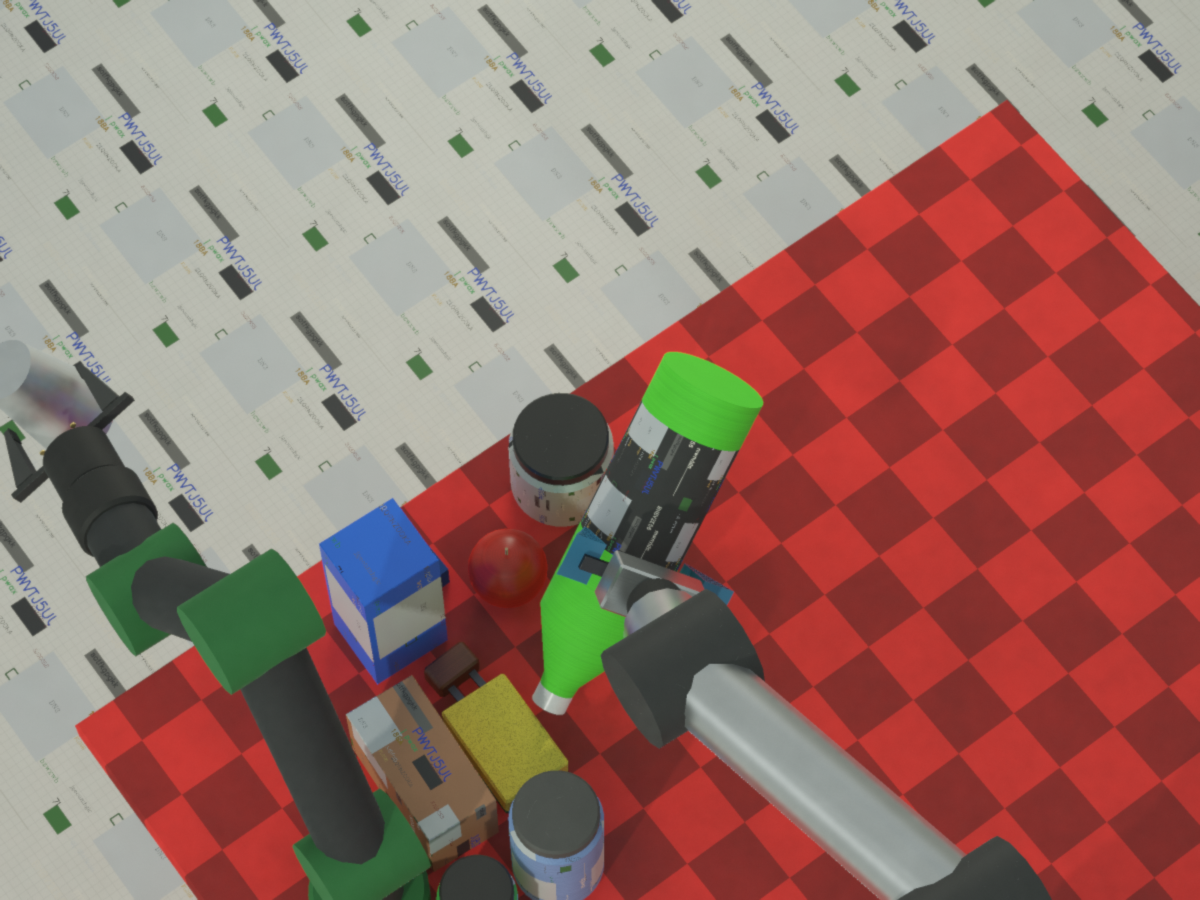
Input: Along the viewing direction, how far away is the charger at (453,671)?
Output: 2.73 meters
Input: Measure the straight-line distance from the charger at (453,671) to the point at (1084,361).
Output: 0.62 meters
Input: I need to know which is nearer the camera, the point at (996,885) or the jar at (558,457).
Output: The point at (996,885)
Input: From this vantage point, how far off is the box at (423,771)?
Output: 2.63 meters
